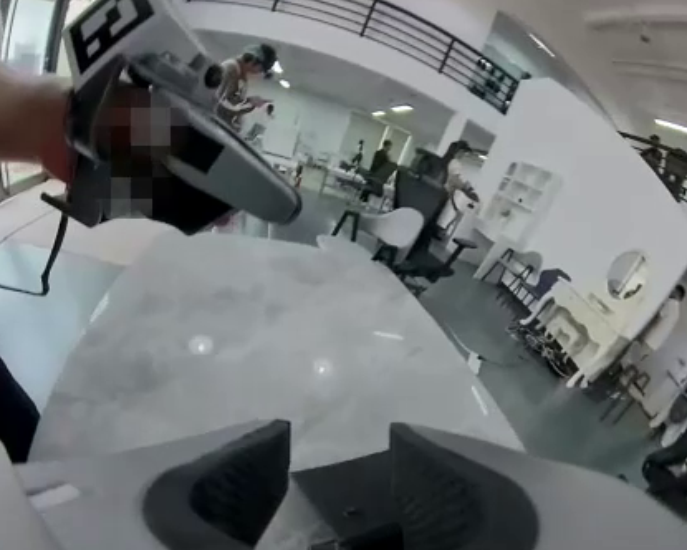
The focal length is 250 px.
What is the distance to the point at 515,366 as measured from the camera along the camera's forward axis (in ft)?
6.420

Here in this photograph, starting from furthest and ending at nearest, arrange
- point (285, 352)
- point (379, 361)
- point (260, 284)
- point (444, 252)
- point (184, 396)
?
point (444, 252), point (260, 284), point (379, 361), point (285, 352), point (184, 396)

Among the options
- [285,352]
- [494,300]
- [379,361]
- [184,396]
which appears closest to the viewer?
[184,396]

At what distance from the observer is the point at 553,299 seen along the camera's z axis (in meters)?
2.528

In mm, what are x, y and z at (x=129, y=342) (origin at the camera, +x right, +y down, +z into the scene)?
(-300, 87, 275)

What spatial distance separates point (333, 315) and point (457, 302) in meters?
2.580

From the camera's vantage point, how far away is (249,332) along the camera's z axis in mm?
375

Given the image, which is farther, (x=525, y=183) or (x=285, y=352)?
(x=525, y=183)

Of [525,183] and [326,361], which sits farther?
[525,183]

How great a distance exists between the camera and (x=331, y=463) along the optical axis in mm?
249

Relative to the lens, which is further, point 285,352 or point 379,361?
point 379,361

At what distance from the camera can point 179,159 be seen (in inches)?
4.44

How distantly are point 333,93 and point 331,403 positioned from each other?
608.6 centimetres

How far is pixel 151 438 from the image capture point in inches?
7.61

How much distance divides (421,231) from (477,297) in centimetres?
206.5

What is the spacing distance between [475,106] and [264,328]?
5821mm

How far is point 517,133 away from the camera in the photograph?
385.7 centimetres

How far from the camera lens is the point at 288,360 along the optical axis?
0.357 metres

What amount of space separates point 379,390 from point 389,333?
0.487 feet

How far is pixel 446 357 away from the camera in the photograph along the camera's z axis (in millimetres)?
499

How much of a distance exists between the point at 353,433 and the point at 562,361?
323.6 cm

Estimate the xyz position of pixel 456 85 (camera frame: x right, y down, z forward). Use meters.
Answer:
(2.126, -3.654, 3.972)

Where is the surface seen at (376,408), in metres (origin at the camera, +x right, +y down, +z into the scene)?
(0.050, 0.198, 0.338)
